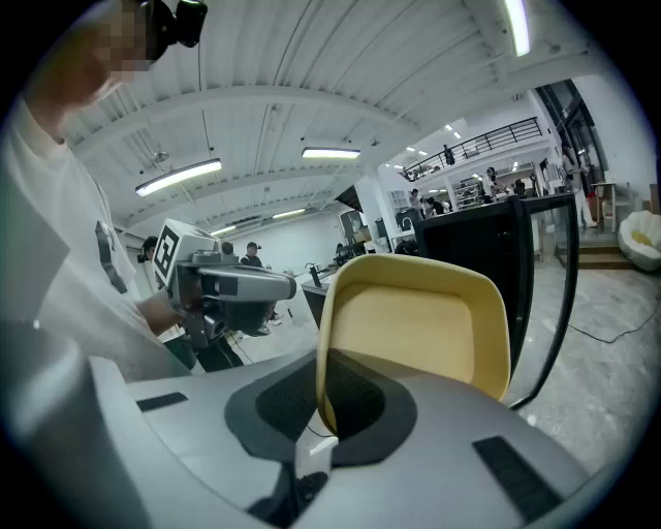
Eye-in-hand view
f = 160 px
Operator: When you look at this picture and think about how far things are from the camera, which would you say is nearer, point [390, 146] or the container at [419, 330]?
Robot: The container at [419, 330].
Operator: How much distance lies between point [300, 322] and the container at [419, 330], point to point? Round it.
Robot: 2.5 m.
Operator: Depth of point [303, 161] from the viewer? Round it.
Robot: 2.9 m.
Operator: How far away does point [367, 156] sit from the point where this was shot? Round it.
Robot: 3.3 m.
